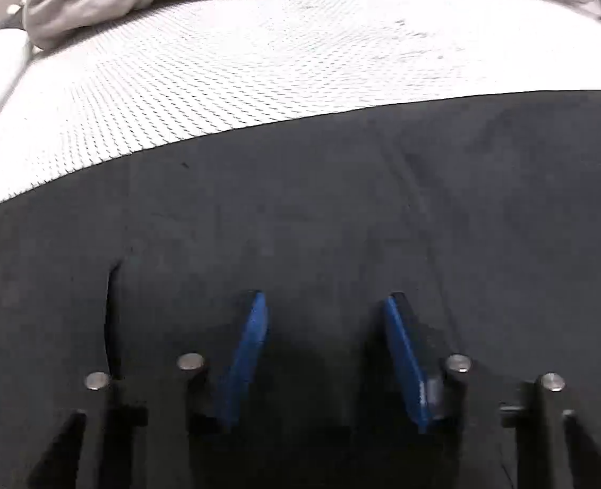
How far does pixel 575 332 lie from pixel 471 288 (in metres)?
0.072

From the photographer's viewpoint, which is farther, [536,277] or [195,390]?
[536,277]

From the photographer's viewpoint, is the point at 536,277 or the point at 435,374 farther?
the point at 536,277

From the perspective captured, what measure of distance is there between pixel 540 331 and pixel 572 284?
42 mm

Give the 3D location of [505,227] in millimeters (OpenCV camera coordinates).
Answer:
(117, -8, 159)

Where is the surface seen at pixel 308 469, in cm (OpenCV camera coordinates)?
(0.1, 8.4, 10.0)

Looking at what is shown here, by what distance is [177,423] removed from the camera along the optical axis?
5.8 cm

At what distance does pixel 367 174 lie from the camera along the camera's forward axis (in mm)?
179

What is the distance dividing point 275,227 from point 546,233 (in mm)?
160

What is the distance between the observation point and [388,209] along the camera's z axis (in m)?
0.167

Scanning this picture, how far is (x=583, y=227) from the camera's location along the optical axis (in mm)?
155

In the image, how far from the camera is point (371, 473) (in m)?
0.098

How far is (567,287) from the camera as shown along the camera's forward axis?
137 mm

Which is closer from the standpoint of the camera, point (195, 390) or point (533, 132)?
point (195, 390)

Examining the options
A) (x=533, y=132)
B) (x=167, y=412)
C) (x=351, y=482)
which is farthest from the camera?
(x=533, y=132)

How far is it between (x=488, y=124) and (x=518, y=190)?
66mm

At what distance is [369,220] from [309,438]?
10.7cm

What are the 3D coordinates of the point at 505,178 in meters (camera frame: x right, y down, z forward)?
(0.132, -0.041, 0.177)

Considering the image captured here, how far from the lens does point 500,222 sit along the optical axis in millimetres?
161

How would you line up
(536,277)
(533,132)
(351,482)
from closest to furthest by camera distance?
(351,482)
(536,277)
(533,132)

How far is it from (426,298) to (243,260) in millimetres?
87

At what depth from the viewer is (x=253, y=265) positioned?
15.1 cm

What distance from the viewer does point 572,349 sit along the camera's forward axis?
12.0 cm
